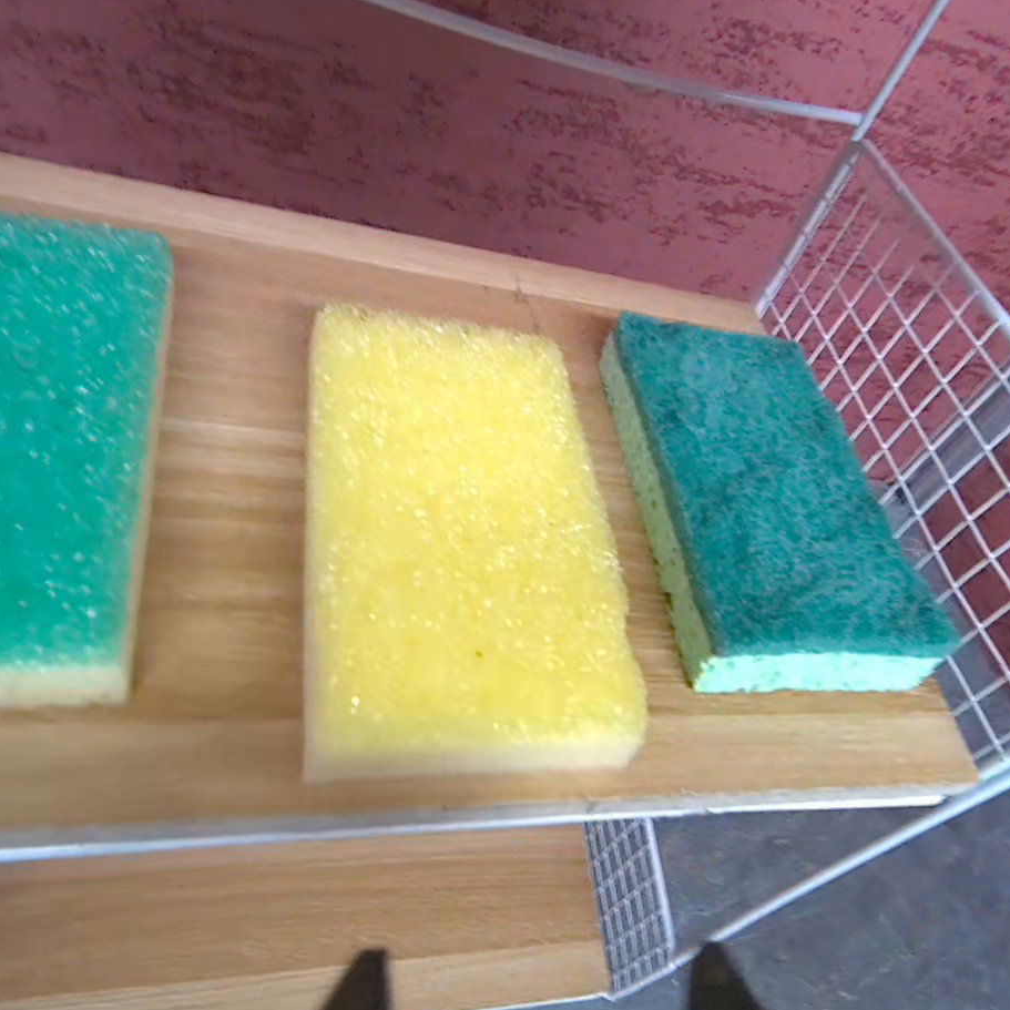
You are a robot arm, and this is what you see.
Copying the photo's arrangement of the yellow sponge located at (469,660) and the dark green sponge located at (802,600) onto a shelf, which side would the yellow sponge located at (469,660) occupy, left or right?
left
Is this statement false or true: the dark green sponge located at (802,600) is not to the right of the yellow sponge located at (469,660)?
false
